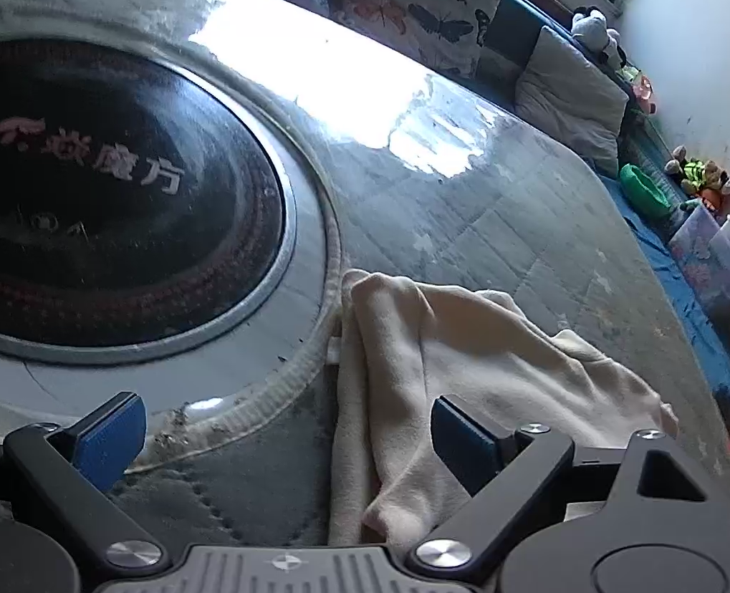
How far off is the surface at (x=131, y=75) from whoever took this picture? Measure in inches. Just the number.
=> 11.4
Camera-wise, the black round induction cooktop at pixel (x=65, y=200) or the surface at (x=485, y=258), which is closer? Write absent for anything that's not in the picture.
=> black round induction cooktop at pixel (x=65, y=200)
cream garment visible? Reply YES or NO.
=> YES
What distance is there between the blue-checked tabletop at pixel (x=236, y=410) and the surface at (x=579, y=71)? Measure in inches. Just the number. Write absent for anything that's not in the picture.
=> absent
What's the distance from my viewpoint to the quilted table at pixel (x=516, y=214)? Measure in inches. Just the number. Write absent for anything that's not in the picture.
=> 17.7
